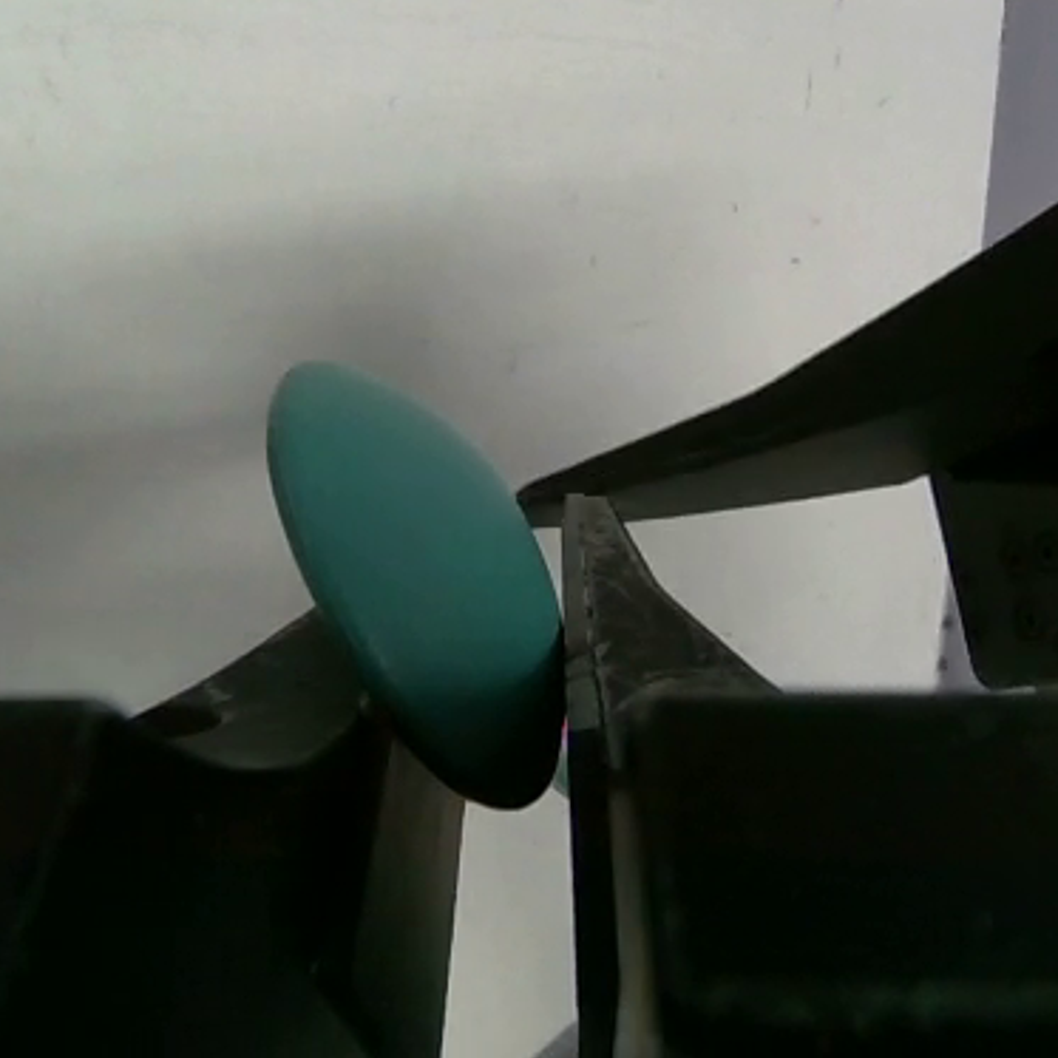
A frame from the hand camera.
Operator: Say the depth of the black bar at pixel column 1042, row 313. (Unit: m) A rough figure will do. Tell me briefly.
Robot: 0.14 m from the camera.
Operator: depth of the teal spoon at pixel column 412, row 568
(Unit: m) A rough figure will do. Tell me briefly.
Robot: I'd estimate 0.09 m.
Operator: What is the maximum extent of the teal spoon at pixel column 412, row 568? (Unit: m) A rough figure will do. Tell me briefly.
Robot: It's about 0.04 m long.
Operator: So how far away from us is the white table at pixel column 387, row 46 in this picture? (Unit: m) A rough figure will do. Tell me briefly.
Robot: Roughly 0.30 m.
